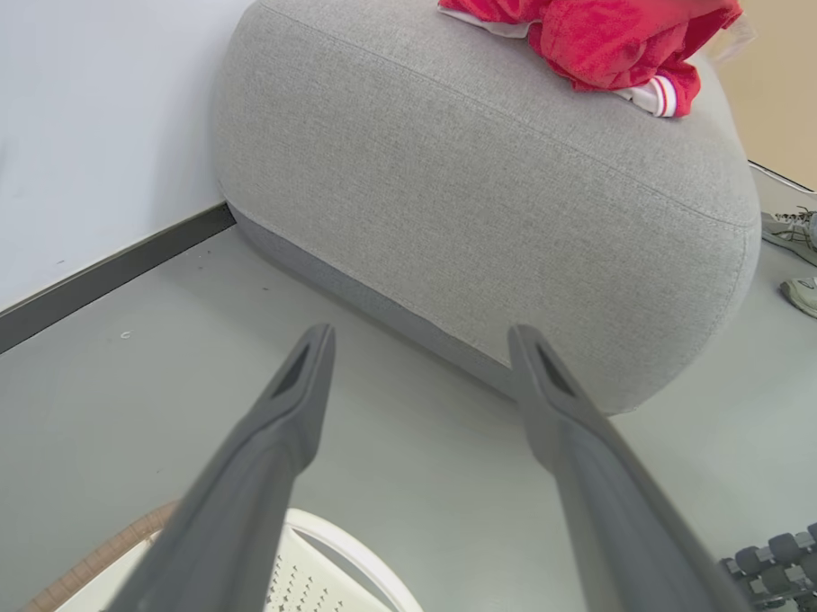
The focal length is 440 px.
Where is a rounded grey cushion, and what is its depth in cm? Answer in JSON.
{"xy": [489, 192], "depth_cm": 35.8}
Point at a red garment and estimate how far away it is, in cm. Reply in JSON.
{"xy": [621, 22], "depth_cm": 31.0}
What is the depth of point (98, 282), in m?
0.484
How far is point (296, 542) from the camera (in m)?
0.245
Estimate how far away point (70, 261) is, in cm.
44.7
